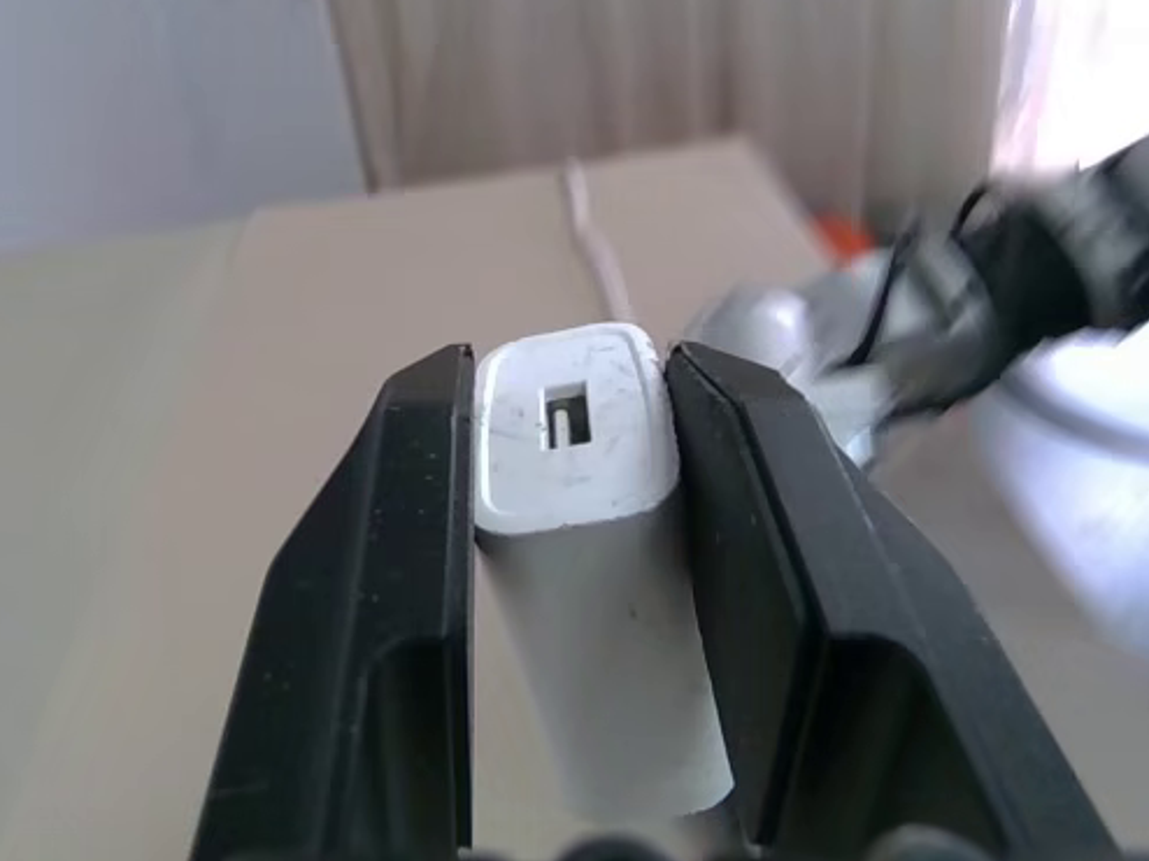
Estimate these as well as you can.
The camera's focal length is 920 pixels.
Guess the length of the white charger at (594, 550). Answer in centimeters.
about 5.4 centimeters
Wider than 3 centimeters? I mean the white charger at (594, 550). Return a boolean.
false
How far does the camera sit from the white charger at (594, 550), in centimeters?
about 8.2 centimeters
